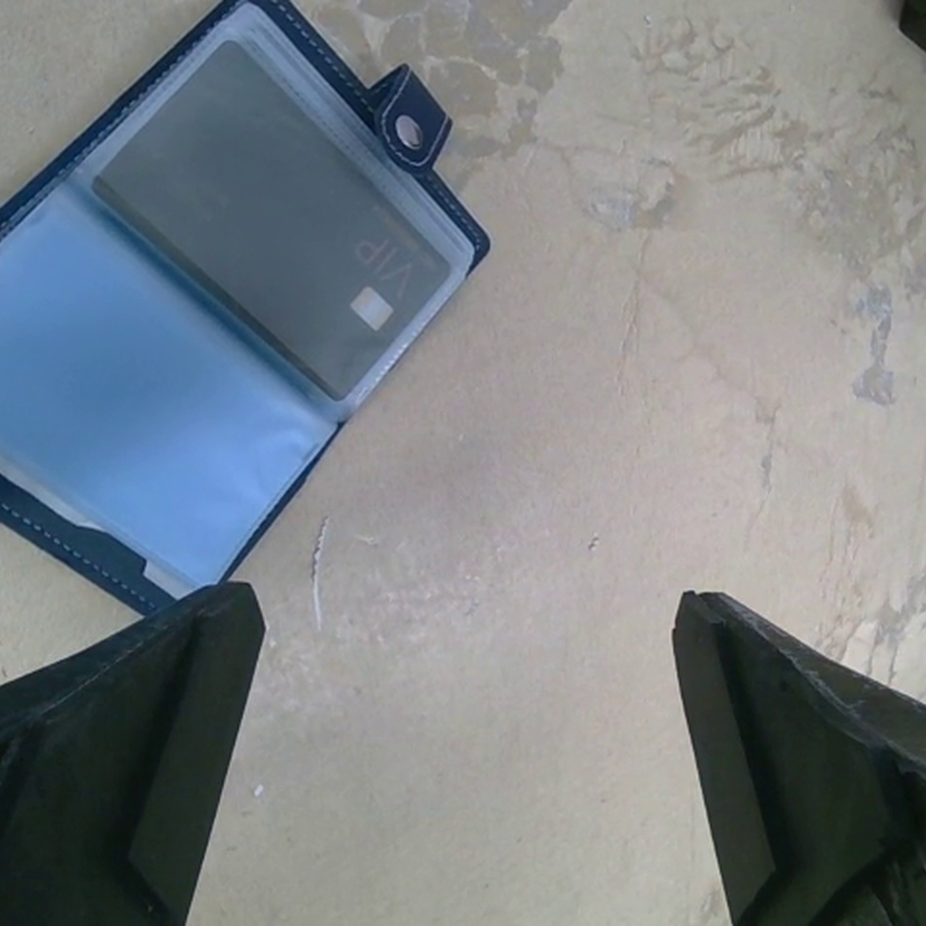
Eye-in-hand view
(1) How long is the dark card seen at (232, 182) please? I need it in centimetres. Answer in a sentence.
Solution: The estimate for the length of the dark card seen at (232, 182) is 8.4 cm.
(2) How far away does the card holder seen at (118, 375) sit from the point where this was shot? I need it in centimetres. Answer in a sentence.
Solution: Measured from the camera, the card holder seen at (118, 375) is 21.0 cm away.
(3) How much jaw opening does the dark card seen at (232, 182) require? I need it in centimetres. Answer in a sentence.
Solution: The breadth of the dark card seen at (232, 182) is about 5.4 cm.
